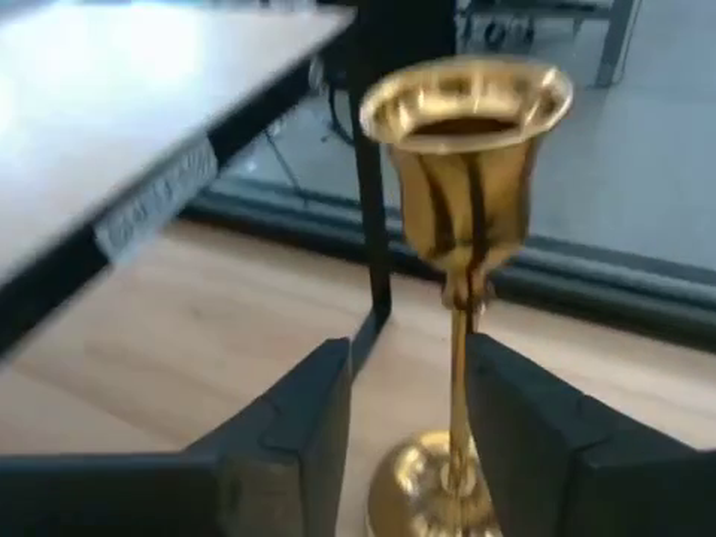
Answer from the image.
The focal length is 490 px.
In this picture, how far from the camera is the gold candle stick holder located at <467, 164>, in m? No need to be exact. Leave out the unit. 0.08
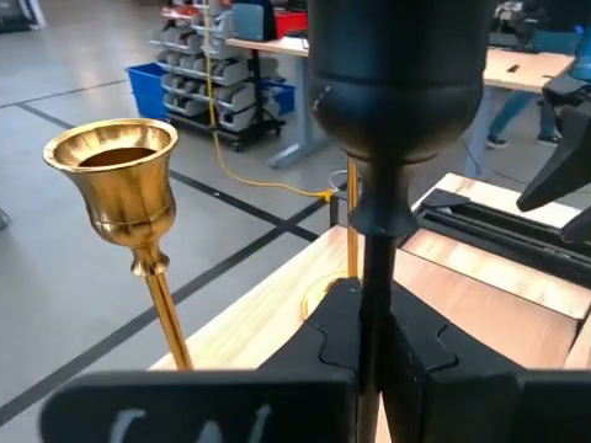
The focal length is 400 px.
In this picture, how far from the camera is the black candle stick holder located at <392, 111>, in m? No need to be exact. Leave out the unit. 0.07
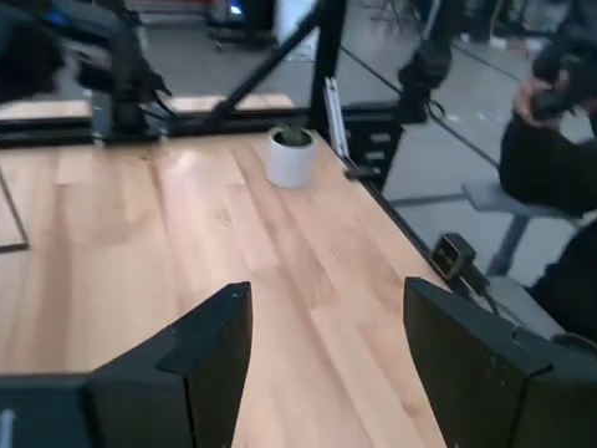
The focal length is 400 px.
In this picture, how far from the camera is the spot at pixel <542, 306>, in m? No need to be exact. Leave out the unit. 0.76
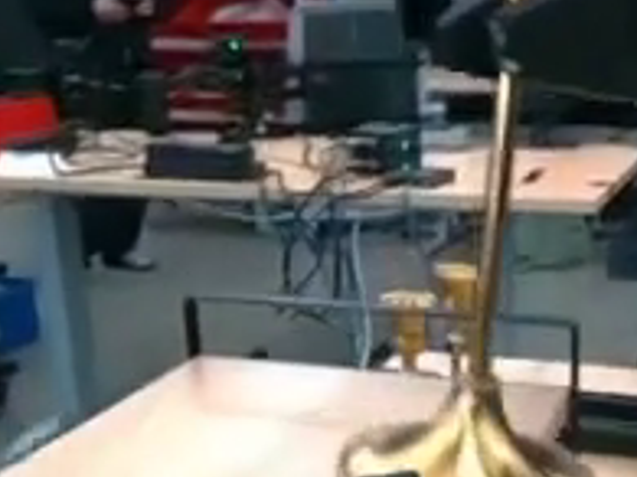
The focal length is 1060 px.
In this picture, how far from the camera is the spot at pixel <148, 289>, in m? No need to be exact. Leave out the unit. 4.20
